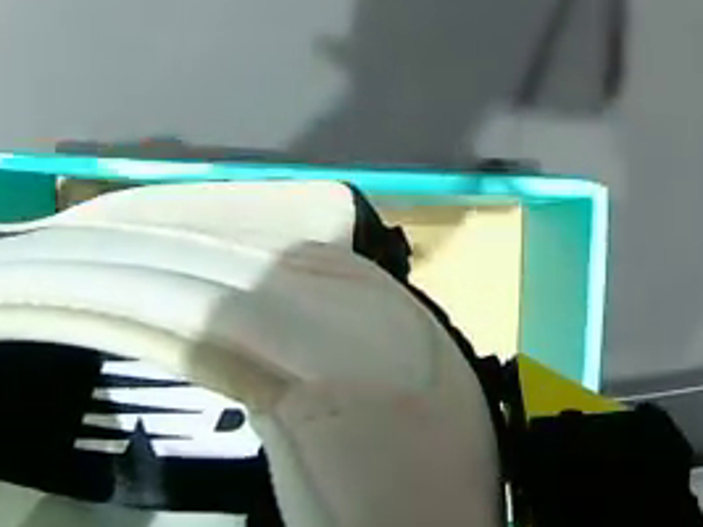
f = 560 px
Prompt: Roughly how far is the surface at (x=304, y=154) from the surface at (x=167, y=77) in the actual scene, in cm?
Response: 12.0 centimeters

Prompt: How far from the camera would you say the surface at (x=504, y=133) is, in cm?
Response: 37.0 centimeters

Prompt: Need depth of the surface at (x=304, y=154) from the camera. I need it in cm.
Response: 38.3 centimeters

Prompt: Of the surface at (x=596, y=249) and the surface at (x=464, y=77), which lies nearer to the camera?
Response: the surface at (x=596, y=249)

